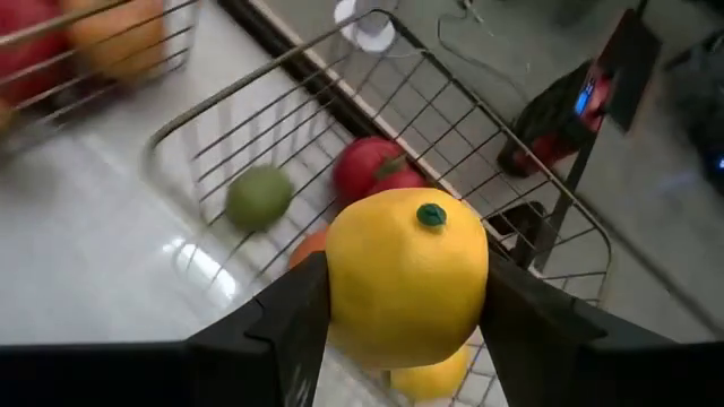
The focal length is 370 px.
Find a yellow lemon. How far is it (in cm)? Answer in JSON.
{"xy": [408, 280], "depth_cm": 8.8}
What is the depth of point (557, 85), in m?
1.773
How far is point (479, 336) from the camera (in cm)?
36.9
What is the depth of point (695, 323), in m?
1.859
